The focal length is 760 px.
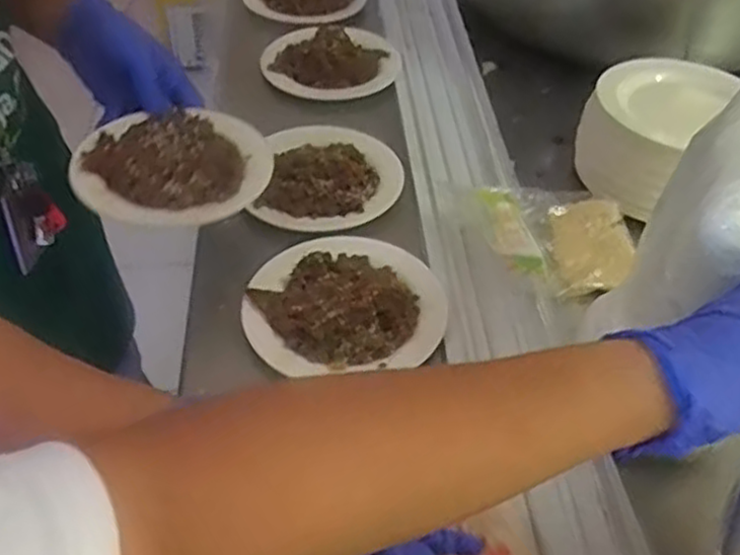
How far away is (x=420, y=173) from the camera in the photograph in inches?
26.99

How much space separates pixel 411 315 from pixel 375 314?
0.092 feet

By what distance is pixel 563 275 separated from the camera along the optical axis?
587 millimetres

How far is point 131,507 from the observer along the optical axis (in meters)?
0.261

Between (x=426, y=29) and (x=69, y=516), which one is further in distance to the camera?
(x=426, y=29)

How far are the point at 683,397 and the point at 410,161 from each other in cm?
44.9

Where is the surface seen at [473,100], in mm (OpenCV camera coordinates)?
(107, -183, 787)

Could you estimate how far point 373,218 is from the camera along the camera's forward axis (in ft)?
2.118

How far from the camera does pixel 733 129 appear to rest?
1.270 feet

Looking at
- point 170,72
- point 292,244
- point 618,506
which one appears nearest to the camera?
point 618,506

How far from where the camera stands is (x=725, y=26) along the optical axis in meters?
0.822

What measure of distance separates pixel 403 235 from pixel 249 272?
13.7cm

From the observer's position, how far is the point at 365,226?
0.636 meters

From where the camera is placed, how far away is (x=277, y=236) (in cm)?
60.7

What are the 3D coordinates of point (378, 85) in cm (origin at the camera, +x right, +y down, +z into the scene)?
(0.9, -20.5, 81.3)

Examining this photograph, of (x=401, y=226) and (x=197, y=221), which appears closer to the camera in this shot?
(x=197, y=221)

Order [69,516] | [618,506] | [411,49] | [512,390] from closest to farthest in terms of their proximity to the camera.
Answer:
[69,516] → [512,390] → [618,506] → [411,49]

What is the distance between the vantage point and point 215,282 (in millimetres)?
577

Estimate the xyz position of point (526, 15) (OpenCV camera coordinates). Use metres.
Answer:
(0.175, -0.292, 0.848)

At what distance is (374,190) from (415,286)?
117 mm

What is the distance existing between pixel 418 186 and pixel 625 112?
0.634 feet

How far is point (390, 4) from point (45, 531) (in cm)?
86.3

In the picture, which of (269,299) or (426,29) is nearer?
(269,299)
